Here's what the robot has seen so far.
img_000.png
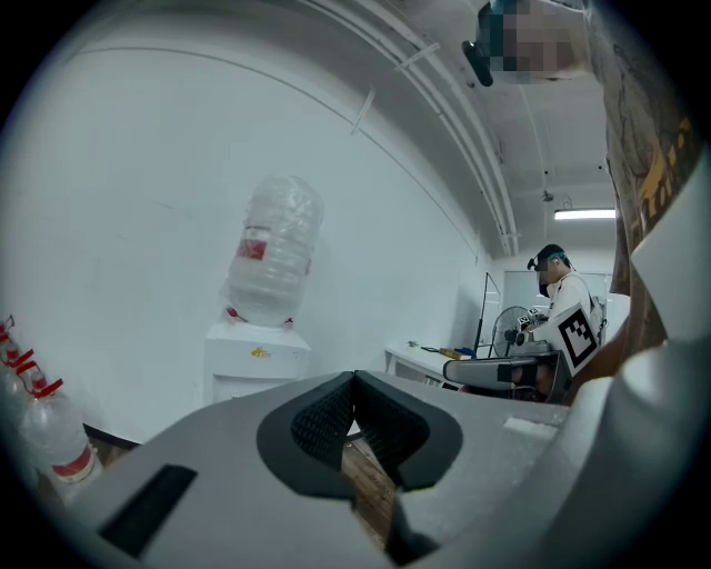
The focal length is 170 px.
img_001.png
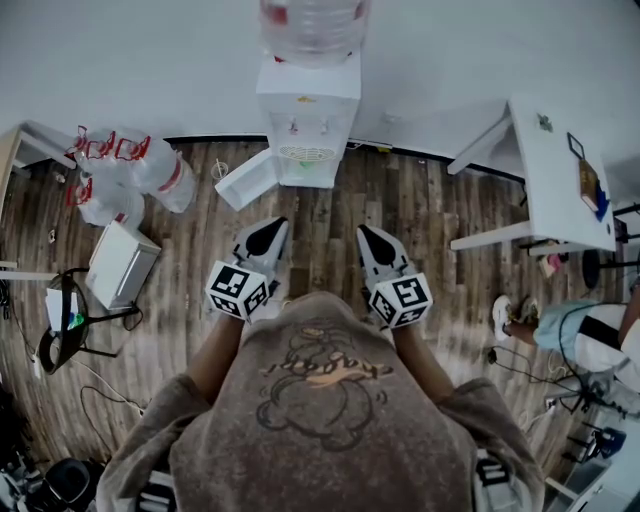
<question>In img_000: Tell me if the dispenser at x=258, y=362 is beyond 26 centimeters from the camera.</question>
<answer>yes</answer>
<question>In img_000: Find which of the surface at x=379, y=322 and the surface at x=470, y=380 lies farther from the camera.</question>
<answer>surface at x=379, y=322</answer>
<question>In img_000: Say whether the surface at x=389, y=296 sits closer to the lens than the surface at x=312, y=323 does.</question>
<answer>no</answer>
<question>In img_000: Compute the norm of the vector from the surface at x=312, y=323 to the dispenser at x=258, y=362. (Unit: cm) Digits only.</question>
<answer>41.4</answer>
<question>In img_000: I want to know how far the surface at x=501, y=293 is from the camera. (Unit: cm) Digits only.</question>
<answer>294.6</answer>
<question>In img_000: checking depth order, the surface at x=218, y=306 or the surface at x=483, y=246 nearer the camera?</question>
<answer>surface at x=218, y=306</answer>
